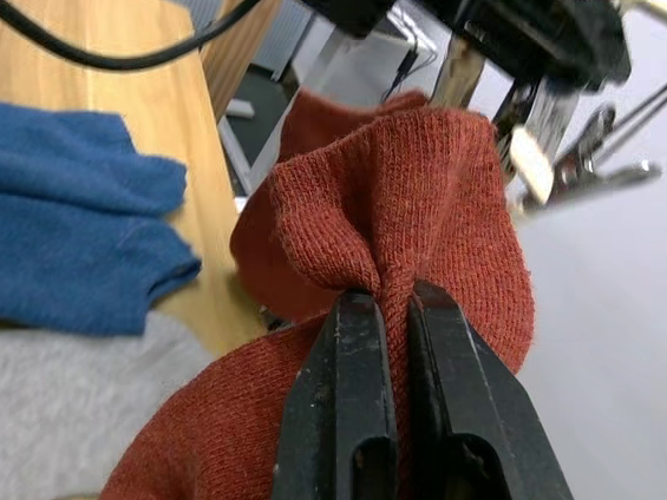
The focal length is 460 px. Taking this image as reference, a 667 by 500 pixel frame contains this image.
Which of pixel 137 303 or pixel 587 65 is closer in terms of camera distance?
pixel 587 65

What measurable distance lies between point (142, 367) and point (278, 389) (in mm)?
192

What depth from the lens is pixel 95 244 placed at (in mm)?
284

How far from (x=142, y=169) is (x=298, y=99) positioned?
0.518 ft

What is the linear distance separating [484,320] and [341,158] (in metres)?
0.05

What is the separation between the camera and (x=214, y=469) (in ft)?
0.31

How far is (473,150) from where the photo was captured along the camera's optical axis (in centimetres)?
10.9

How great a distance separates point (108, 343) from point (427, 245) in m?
0.22

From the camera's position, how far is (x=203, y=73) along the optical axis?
0.48 m

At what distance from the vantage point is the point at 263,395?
0.10m

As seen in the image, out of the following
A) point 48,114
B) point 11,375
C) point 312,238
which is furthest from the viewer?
point 48,114

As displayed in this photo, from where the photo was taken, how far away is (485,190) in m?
0.11

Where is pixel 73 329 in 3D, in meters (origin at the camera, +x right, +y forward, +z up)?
(-0.139, 0.251, -0.043)

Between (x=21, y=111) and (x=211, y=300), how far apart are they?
0.18 meters

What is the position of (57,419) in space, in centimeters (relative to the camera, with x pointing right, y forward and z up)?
(-13.7, 23.3, -8.4)

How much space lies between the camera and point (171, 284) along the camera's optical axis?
0.29m

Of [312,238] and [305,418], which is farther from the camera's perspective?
[312,238]

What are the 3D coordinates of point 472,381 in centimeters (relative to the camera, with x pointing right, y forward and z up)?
(2.0, 6.6, -1.9)

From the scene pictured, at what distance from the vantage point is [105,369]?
25.3 centimetres

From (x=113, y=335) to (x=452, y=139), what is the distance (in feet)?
0.75

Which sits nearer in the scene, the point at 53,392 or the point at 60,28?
the point at 53,392

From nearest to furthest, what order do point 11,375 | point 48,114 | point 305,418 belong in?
point 305,418
point 11,375
point 48,114

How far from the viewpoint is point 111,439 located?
23.9cm
